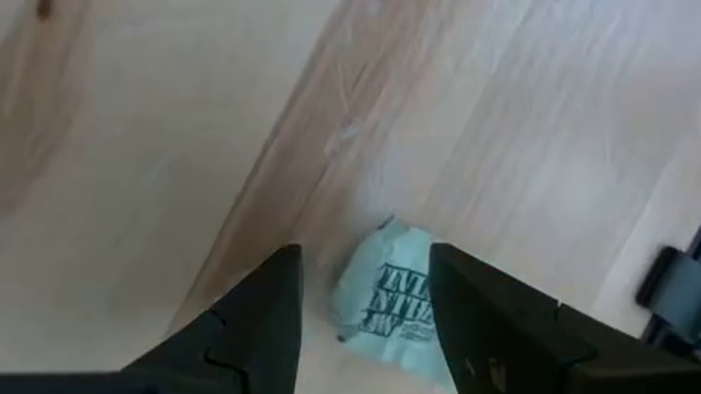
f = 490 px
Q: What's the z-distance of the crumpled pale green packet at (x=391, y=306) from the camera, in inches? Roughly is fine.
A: 5 in, roughly.
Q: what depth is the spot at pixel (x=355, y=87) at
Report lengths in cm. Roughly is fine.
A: 11 cm or so.
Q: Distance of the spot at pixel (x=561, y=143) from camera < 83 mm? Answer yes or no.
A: no
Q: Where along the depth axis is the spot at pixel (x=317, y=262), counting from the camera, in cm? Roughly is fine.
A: It's 12 cm away.
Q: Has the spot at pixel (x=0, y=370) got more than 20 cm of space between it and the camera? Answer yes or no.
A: no
